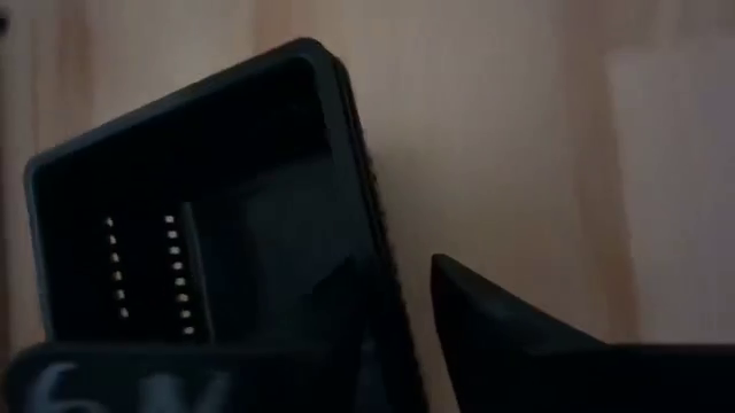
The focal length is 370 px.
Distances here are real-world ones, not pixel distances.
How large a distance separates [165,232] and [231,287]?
0.121 feet

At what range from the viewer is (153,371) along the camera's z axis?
34 millimetres

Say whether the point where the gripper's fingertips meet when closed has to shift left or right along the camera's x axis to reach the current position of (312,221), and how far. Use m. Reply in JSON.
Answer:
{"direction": "left", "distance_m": 0.034}

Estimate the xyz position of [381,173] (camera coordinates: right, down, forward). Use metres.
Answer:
(0.005, -0.016, 0.164)

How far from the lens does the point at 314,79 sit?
0.339 ft

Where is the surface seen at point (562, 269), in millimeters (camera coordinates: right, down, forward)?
(72, 22, 140)

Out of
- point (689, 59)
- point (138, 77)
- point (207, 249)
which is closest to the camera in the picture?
point (689, 59)

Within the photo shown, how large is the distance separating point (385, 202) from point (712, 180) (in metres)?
0.117

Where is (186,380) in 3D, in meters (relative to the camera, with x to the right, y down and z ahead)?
(-0.017, 0.016, 0.034)

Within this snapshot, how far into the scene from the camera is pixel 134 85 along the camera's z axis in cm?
21.3

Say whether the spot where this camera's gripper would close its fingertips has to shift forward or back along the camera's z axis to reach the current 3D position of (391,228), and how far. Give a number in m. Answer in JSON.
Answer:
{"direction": "forward", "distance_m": 0.052}

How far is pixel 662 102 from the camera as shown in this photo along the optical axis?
0.130 m

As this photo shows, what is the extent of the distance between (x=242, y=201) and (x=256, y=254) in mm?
24

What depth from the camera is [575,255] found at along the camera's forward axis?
0.454 feet

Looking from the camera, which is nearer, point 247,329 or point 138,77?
point 247,329

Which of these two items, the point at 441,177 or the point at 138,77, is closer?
the point at 441,177

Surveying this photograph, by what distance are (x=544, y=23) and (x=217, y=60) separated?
15.8cm

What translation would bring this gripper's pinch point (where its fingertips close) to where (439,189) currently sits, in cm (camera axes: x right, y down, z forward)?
(1.9, -2.7, 4.6)

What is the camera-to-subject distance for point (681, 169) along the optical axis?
128 mm

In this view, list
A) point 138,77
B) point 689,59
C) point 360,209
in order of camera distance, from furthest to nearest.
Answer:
1. point 138,77
2. point 689,59
3. point 360,209

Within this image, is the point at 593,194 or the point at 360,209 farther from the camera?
the point at 593,194

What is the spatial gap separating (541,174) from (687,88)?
55mm

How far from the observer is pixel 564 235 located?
14.0cm

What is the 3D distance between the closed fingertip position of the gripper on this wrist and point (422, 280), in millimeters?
49

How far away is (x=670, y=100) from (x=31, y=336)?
13.94 inches

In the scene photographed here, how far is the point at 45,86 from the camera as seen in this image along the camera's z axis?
0.771 ft

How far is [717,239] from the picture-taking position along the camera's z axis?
0.125 m
